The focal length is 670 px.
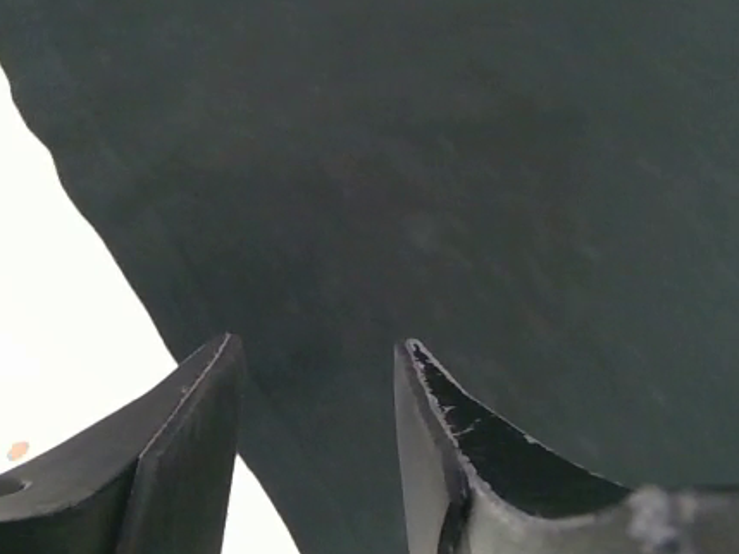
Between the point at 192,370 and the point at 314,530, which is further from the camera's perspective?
the point at 314,530

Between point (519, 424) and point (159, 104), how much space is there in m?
0.148

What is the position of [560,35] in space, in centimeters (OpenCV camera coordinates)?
(5.5, -7.0, 19.1)

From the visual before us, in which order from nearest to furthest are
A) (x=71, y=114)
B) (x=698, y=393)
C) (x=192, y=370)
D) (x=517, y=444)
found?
1. (x=517, y=444)
2. (x=192, y=370)
3. (x=71, y=114)
4. (x=698, y=393)

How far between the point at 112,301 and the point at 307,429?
7.3 centimetres

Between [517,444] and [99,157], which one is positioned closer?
[517,444]

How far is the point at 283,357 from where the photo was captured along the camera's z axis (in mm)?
211

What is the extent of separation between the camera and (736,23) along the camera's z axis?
191mm

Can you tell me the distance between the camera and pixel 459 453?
85 mm

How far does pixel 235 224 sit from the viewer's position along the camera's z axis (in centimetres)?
20.1

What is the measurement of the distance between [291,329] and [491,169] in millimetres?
78

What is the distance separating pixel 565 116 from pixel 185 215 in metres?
0.117

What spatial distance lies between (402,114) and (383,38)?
22 mm

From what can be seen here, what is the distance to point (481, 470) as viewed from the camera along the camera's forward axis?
79mm

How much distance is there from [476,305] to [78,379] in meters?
0.127

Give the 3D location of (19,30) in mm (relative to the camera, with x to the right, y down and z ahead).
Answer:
(-101, -72, 187)

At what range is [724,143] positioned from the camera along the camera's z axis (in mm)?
199

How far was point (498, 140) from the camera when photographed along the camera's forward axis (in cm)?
19.7

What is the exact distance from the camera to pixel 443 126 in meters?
0.196

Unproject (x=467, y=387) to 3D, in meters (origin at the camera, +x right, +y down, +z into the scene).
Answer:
(0.031, 0.035, 0.214)

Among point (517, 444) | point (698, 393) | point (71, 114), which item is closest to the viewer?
point (517, 444)

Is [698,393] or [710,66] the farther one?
[698,393]

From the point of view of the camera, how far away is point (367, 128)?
196 millimetres
